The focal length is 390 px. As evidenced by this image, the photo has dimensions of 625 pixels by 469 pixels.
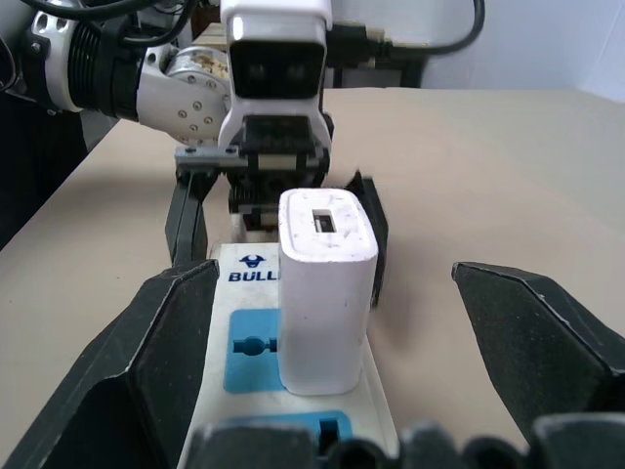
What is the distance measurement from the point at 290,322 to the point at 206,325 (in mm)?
22

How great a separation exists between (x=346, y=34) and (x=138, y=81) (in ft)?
0.466

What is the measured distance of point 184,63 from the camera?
9.55 inches

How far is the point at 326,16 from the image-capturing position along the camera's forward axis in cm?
16.0

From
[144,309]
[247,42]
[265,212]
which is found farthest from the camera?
[265,212]

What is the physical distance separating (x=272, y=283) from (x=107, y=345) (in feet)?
0.324

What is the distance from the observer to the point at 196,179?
0.189 metres

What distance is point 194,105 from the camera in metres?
0.246

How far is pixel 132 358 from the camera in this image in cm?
5.8

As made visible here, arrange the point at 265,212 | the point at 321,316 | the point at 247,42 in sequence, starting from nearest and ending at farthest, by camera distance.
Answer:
the point at 321,316 → the point at 247,42 → the point at 265,212

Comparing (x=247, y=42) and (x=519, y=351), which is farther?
(x=247, y=42)

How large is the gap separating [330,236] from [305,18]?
105 mm

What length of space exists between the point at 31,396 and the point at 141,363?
13.9 cm

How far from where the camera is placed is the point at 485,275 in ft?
0.292

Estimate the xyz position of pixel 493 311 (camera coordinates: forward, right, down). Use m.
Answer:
(0.085, 0.041, 0.017)

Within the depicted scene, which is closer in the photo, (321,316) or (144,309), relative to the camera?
(144,309)

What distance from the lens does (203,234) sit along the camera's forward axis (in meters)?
0.190

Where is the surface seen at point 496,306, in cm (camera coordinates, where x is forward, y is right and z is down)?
(8.4, 4.2, 1.6)

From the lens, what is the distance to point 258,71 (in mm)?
169

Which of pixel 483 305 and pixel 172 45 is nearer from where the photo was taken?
pixel 483 305

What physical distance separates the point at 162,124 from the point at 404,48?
16.2cm

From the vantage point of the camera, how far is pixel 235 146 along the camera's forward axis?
19.3cm

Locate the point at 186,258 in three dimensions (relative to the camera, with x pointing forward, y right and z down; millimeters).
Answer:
(165, -52, 11)
